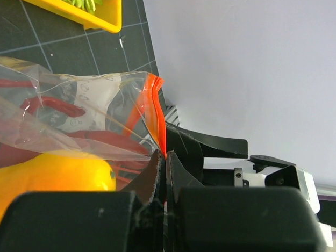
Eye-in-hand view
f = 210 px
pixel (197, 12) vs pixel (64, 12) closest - Pixel (64, 12)
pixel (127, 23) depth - 531 millimeters
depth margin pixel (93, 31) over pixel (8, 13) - 136 millimeters
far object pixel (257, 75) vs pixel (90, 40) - Pixel (257, 75)
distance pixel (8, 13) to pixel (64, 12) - 79 millimeters
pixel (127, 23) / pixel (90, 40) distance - 141 millimeters
